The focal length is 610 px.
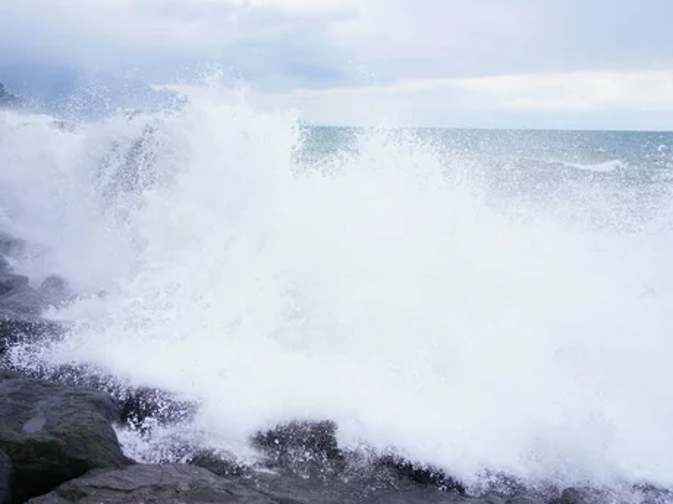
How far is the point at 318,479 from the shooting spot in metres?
4.12

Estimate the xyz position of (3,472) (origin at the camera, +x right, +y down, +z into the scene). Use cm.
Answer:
(-189, 125, 343)

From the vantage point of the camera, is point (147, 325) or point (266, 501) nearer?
point (266, 501)

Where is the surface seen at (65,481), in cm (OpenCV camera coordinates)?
(-166, 140, 370)

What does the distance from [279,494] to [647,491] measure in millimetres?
3054

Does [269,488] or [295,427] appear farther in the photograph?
[295,427]

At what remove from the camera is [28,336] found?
5826mm

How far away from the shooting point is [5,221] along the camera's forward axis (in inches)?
485

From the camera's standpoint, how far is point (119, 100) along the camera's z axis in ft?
41.8

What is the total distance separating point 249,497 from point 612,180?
23000 mm

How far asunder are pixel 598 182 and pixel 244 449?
22232 mm

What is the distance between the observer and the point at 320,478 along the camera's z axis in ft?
13.6

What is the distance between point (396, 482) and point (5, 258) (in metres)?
7.79

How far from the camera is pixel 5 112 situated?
19.0 metres

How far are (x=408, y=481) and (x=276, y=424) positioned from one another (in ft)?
3.52

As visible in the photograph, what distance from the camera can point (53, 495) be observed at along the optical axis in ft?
10.8

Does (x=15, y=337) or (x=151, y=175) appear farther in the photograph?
(x=151, y=175)

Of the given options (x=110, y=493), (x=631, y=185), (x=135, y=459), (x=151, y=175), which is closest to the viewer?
(x=110, y=493)

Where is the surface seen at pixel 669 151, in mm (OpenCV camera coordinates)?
(25426, -7683, 46697)

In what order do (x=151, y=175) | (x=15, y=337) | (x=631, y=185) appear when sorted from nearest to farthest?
(x=15, y=337)
(x=151, y=175)
(x=631, y=185)

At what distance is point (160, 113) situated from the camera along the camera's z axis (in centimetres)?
974

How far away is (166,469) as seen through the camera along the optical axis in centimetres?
366

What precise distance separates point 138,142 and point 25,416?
6310 millimetres
